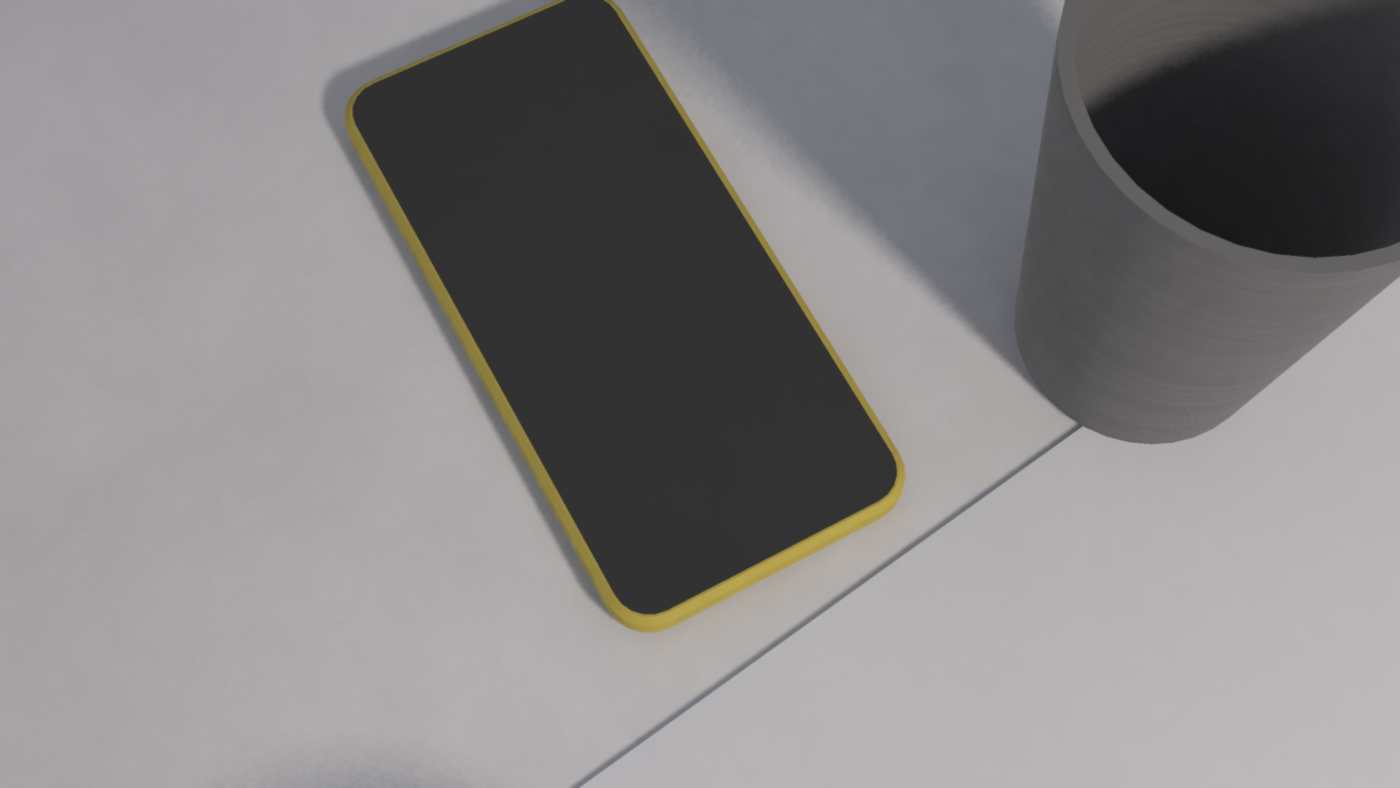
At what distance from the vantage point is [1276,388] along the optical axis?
442mm

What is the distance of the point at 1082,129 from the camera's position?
340 millimetres

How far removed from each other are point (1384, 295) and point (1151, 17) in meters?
0.108

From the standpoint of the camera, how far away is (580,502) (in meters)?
0.418

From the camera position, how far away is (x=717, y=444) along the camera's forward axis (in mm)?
424

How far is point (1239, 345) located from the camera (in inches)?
14.48

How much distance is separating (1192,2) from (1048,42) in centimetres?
9.2

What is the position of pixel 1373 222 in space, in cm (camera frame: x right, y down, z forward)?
(13.5, -3.4, 39.0)

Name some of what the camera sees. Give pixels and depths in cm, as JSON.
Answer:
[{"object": "phone", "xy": [623, 311], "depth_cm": 43.6}]

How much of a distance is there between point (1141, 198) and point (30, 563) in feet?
0.803

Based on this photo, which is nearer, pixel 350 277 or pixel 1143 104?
pixel 1143 104

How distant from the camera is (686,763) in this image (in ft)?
1.323

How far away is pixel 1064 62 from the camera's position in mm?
345

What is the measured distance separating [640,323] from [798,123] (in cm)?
6.9

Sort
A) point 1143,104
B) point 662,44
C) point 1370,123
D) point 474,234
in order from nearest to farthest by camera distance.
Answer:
point 1370,123 < point 1143,104 < point 474,234 < point 662,44

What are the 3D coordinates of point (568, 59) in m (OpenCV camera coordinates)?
(-0.031, -0.080, 0.462)

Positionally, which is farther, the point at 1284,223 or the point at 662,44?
the point at 662,44

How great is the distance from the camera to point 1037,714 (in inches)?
16.14
